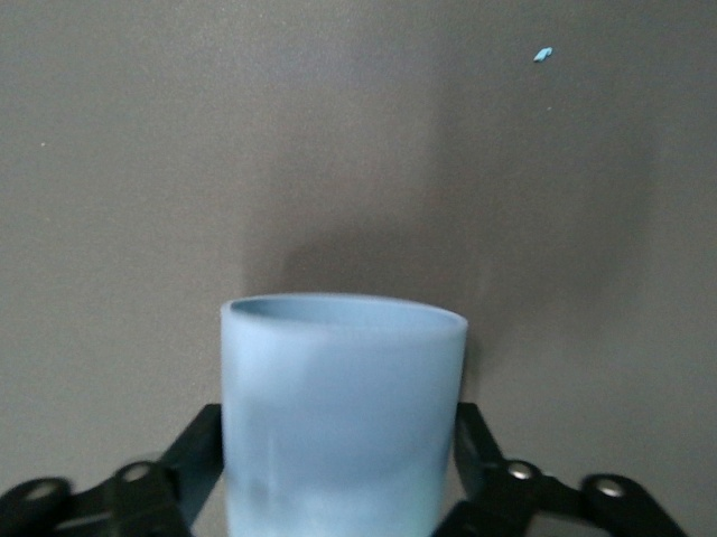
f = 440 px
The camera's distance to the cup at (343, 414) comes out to 114 millimeters.
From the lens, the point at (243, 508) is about 124 millimeters away.
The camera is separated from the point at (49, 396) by 187 millimeters.
